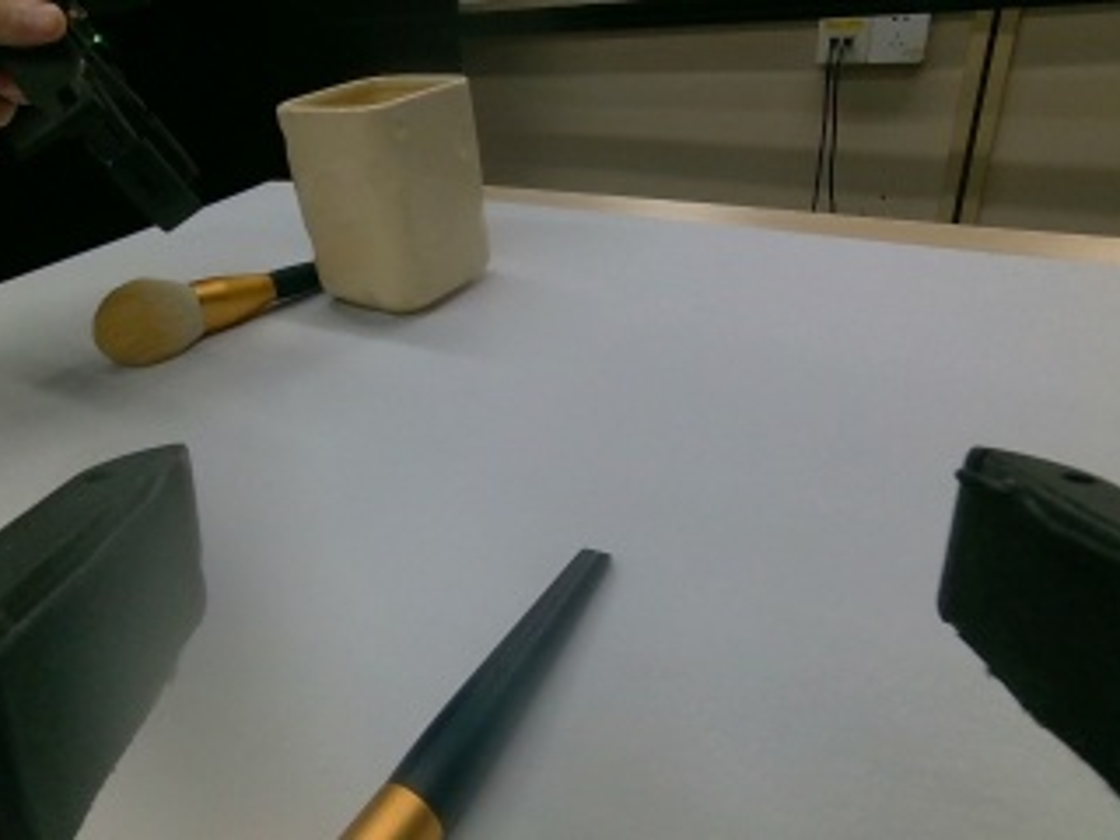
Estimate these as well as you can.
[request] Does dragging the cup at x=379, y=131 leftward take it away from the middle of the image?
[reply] Yes.
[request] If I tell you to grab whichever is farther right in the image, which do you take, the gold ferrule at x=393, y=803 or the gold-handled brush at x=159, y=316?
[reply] The gold ferrule.
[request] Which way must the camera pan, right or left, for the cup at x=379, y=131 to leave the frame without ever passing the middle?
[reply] Right.
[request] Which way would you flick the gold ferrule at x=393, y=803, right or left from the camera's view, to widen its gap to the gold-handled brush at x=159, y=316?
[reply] Right.
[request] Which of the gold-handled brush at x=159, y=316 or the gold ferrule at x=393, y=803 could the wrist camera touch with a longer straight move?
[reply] The gold-handled brush.
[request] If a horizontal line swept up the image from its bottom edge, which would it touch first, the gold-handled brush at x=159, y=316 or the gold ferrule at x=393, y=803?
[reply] The gold ferrule.
